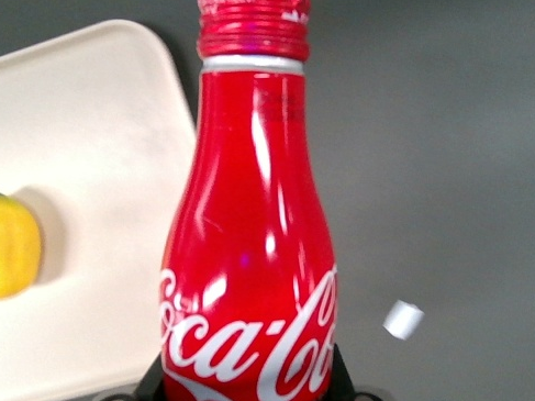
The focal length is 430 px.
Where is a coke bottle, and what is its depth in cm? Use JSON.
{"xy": [251, 264], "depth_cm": 10.0}
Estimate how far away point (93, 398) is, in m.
0.373
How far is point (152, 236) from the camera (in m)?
0.328
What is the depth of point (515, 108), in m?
0.300
